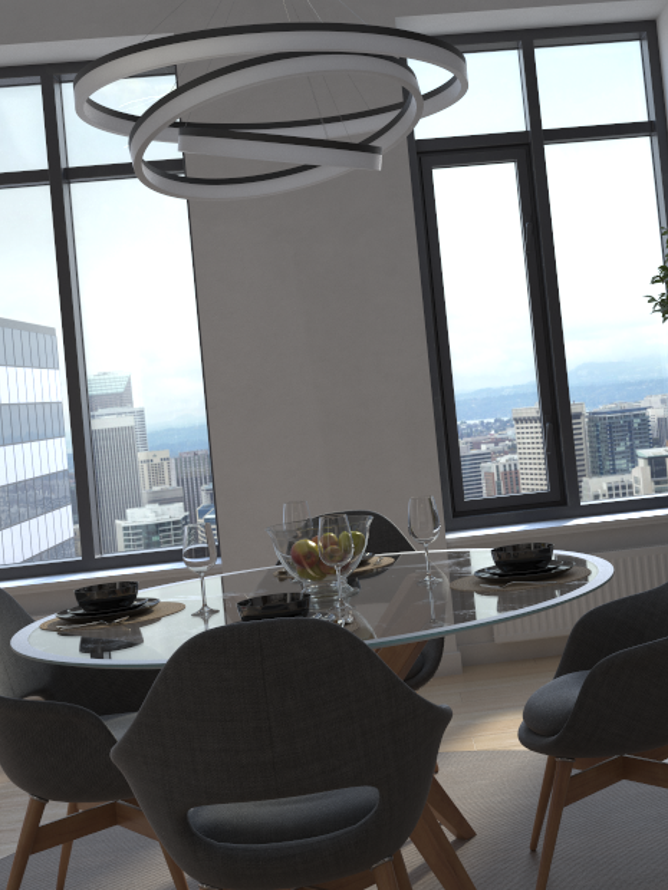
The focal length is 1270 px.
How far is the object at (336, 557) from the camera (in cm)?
301.2
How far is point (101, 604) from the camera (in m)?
3.225
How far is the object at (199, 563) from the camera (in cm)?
316.1
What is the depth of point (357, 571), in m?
3.805
